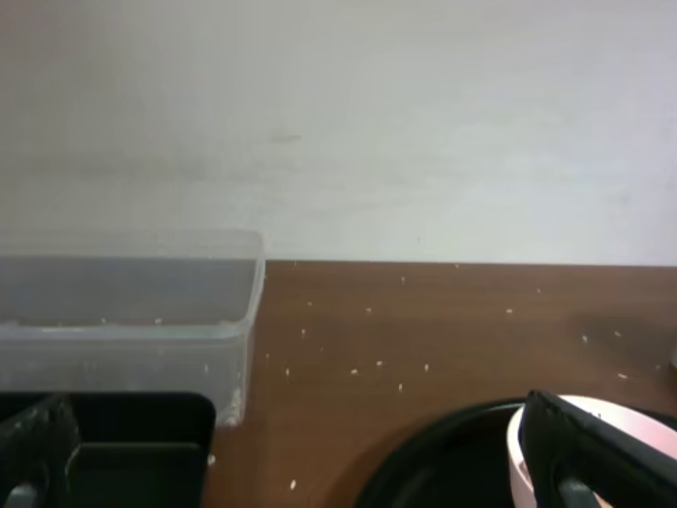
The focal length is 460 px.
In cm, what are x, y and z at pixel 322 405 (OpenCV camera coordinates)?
(-1.4, 12.5, 37.8)

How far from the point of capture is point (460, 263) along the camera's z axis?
25.76 inches

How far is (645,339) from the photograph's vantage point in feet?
1.633

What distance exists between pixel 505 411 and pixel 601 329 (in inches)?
8.72

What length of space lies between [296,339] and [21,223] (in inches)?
17.36

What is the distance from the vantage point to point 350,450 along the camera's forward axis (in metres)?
0.337

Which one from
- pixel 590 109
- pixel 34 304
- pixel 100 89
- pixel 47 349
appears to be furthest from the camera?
pixel 590 109

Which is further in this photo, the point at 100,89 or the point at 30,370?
the point at 100,89

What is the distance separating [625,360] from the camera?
0.461 metres

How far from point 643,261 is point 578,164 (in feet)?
0.608

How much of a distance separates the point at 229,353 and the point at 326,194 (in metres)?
0.341

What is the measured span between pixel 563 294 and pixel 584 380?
6.89 inches

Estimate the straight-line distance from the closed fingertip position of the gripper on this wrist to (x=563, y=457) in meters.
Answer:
0.050

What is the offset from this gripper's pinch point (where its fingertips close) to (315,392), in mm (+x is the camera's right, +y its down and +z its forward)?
(-12, 85, 297)

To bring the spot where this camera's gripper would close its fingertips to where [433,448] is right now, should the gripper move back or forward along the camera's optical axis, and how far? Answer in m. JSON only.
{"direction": "forward", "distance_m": 0.238}

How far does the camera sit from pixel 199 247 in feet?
1.498

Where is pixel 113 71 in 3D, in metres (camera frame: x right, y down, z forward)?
(-0.274, -0.222, 0.534)

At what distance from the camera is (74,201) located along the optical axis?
59.4cm

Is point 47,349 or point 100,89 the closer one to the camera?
point 47,349

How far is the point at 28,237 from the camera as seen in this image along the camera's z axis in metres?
0.611

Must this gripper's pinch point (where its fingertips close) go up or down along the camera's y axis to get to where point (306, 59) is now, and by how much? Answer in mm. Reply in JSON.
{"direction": "up", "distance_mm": 266}

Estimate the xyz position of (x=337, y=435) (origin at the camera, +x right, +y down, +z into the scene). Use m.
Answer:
(-0.001, 0.139, 0.350)

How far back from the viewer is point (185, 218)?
0.614 metres

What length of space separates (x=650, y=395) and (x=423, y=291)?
24.2 centimetres

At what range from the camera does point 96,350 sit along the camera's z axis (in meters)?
0.294

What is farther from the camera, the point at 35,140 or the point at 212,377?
the point at 35,140

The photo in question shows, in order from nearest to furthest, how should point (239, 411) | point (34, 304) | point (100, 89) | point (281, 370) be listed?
point (239, 411)
point (281, 370)
point (34, 304)
point (100, 89)
